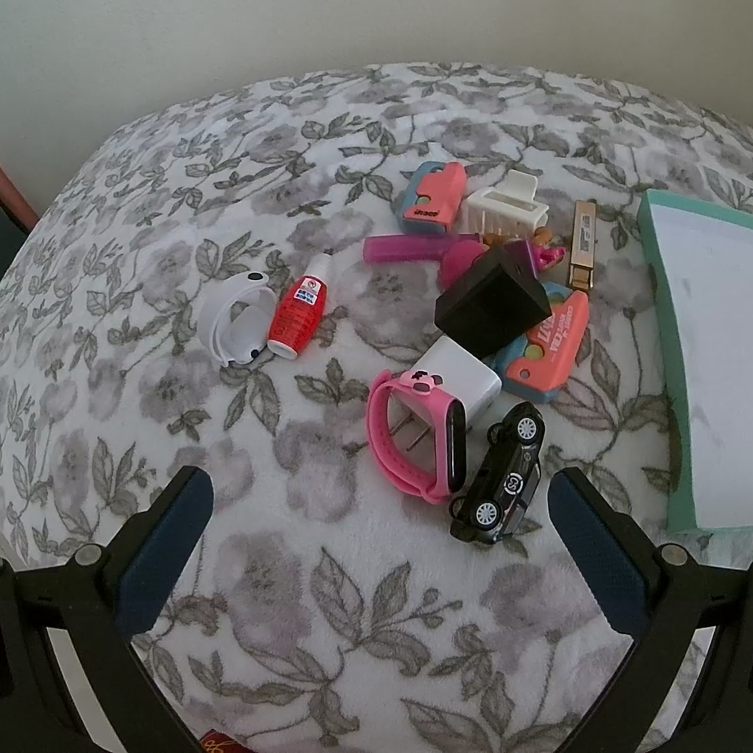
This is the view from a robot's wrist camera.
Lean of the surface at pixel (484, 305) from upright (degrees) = 23
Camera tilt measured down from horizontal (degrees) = 64
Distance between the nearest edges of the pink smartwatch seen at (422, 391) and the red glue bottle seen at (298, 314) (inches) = 2.4
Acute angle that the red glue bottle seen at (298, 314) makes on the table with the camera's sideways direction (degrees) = 75
